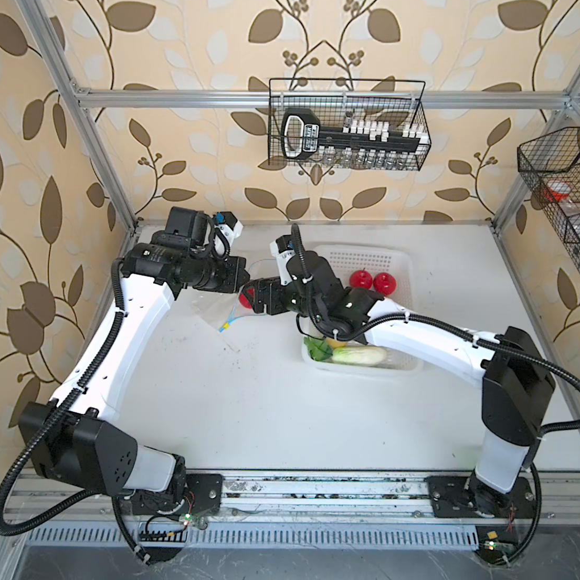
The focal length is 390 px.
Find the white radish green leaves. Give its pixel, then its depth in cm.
(318, 350), 87.6 cm
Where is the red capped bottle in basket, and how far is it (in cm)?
(558, 190), 81.6 cm
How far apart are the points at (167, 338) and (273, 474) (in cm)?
41.2
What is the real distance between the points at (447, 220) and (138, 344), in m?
1.07
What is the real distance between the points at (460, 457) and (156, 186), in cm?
105.0
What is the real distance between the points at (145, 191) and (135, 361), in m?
0.81
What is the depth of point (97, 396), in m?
0.42
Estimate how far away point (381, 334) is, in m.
0.56
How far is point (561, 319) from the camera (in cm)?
97.9
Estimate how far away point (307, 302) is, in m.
0.63
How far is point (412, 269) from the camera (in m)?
0.98
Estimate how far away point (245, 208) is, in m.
1.21
